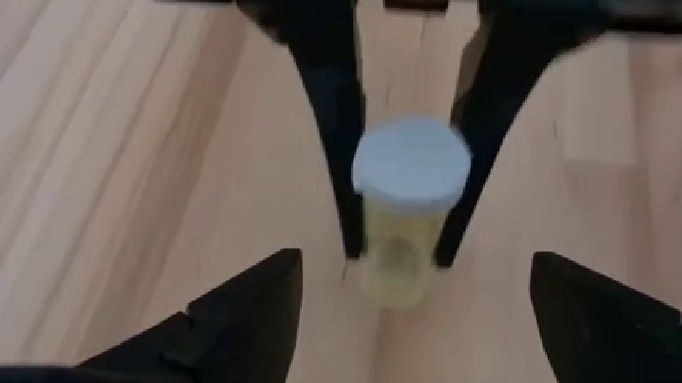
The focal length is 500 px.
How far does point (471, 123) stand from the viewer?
5.30 inches

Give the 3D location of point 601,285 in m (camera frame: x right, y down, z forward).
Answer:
(0.045, 0.016, 0.084)

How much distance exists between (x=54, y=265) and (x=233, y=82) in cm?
14.1

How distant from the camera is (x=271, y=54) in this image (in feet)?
1.062

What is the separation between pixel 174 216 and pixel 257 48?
0.403 ft

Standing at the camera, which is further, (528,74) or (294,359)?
(294,359)

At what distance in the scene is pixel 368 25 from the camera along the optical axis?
330mm

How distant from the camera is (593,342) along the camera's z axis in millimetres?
79

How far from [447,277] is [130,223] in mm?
170

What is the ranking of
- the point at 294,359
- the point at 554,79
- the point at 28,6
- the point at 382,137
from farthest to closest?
1. the point at 28,6
2. the point at 554,79
3. the point at 294,359
4. the point at 382,137

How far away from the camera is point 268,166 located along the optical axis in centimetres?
28.6

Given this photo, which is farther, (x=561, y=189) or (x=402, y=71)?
(x=402, y=71)

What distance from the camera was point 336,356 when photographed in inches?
9.33

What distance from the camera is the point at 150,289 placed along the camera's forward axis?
10.12 inches

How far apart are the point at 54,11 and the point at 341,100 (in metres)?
0.304

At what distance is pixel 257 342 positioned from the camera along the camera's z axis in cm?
7.9

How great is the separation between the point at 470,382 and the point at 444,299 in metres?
0.041

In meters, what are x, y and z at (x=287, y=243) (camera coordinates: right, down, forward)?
(-0.028, 0.027, 0.264)

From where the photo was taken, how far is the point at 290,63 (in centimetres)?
32.0

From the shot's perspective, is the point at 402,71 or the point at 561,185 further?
the point at 402,71

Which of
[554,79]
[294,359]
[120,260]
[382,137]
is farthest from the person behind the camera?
[554,79]

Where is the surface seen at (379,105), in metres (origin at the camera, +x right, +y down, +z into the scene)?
(0.024, -0.052, 0.301)

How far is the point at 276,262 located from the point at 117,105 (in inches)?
9.94
